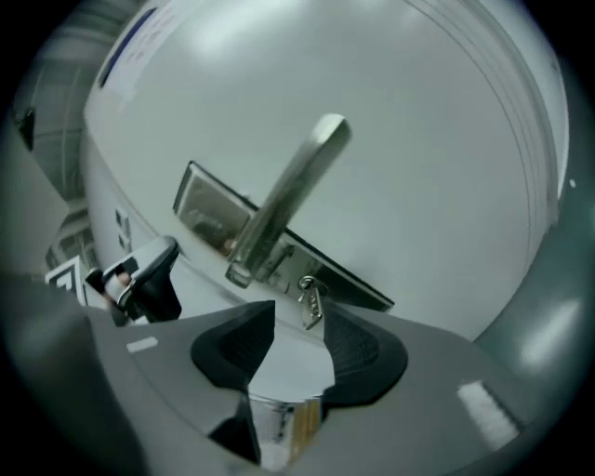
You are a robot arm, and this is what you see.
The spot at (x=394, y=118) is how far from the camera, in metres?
around 0.104 metres
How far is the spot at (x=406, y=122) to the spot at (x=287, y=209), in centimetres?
around 16.1 centimetres
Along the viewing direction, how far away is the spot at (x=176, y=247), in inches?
around 6.5 inches
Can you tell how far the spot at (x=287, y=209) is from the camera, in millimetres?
around 82 millimetres
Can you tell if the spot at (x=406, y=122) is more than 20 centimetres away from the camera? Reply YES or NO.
NO
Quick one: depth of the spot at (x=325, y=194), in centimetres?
around 13.9 centimetres
